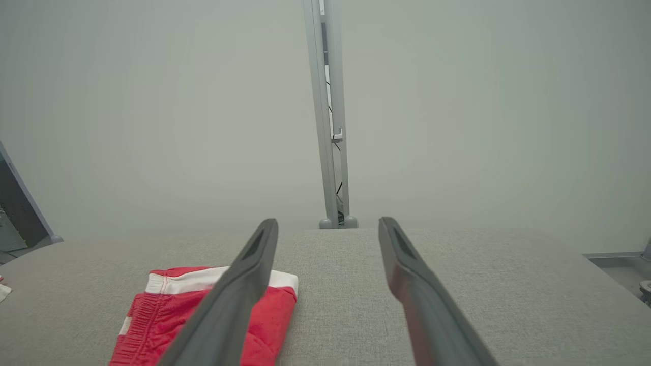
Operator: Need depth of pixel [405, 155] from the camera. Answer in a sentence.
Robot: In camera coordinates, pixel [405, 155] has a depth of 68.6 cm.
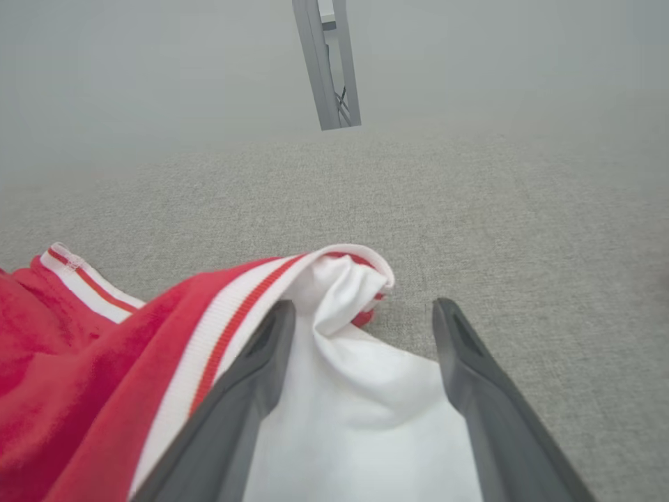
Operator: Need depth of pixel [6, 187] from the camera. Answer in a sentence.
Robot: In camera coordinates, pixel [6, 187] has a depth of 36.6 cm.
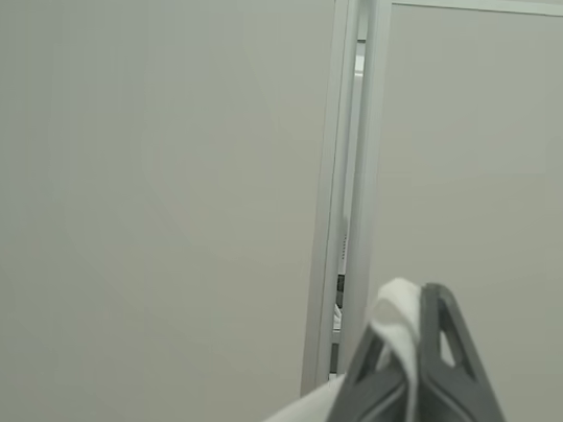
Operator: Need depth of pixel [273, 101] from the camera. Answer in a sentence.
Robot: In camera coordinates, pixel [273, 101] has a depth of 77.8 cm.
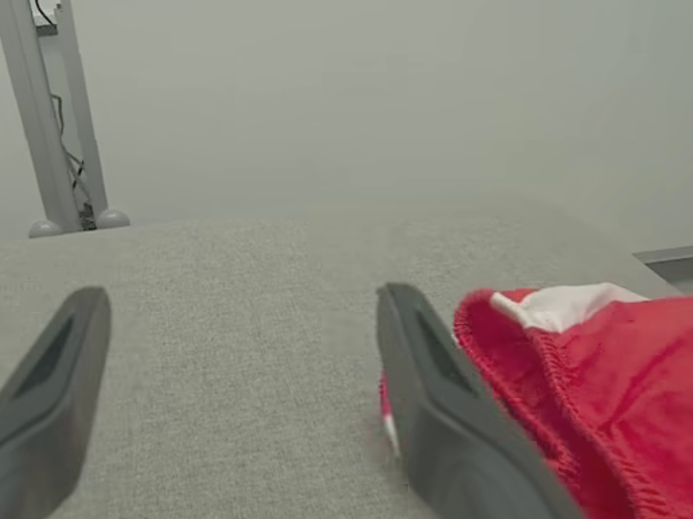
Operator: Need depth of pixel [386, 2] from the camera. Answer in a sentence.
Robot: In camera coordinates, pixel [386, 2] has a depth of 72.4 cm.
